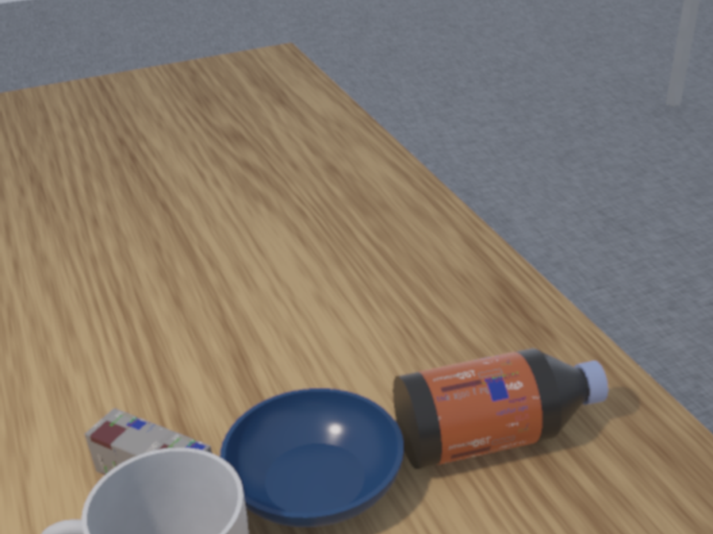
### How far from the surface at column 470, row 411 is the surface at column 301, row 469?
127 millimeters.

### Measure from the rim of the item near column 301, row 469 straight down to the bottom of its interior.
29 millimeters.

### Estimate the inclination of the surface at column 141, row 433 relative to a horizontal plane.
0 deg.

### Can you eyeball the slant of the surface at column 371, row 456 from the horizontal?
34 deg.

